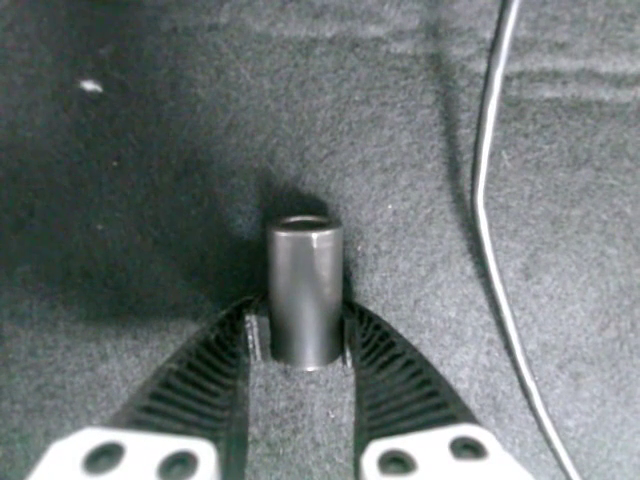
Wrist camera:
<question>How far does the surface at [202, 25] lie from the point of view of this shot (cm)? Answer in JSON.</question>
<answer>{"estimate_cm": 11.4}</answer>
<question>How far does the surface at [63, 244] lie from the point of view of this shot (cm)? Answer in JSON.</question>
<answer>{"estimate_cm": 12.3}</answer>
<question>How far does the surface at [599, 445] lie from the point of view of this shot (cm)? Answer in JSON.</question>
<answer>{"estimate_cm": 13.7}</answer>
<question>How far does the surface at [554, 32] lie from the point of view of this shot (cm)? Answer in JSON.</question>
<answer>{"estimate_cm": 11.5}</answer>
